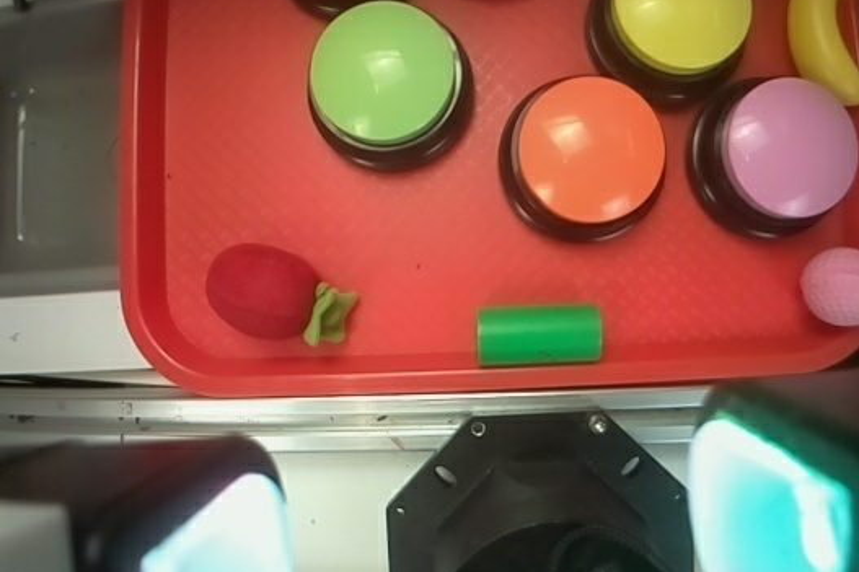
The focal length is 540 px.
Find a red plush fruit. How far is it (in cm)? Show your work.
Location: (263, 287)
Edge pixels: (209, 273), (345, 319)
Apparent size = sqrt((345 - 209)**2 + (319 - 273)**2) = 144 px
Physical size ~ 6.7 cm
Depth = focal length * physical size / apparent size = 540 * 6.7 / 144 = 25.1 cm
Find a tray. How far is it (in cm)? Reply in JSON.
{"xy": [230, 165], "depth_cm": 28.3}
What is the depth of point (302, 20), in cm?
28.6
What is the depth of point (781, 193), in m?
0.266
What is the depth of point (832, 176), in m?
0.266
